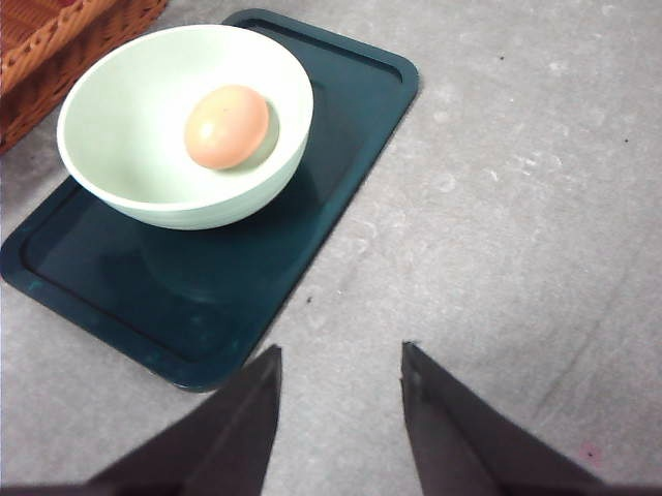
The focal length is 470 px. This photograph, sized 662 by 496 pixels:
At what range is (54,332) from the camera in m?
0.252

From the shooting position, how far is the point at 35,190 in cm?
29.6

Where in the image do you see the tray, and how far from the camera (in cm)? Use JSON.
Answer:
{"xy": [342, 114], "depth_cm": 32.2}

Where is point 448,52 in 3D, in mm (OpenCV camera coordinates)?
(82, -147, 355)

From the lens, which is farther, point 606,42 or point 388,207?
point 606,42

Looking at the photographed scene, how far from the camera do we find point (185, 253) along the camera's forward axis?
272 mm

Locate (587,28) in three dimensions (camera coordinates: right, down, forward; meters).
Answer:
(0.193, -0.171, 0.367)

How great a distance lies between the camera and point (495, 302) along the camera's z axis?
26.0 centimetres

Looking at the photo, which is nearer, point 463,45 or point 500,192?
point 500,192

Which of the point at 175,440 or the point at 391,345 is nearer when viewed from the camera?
the point at 175,440

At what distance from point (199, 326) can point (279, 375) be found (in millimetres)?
148

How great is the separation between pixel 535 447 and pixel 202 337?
20.1 cm

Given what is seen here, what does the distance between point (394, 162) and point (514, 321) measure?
0.406ft

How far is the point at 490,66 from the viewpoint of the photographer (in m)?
0.347

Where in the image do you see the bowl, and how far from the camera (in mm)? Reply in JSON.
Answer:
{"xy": [134, 177], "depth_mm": 270}

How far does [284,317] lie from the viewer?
0.256 metres

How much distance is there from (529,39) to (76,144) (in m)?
0.323

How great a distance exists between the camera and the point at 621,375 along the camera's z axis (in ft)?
0.789

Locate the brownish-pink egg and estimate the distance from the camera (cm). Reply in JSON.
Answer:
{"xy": [227, 126], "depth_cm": 26.6}

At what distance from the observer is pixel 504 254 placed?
0.897 feet
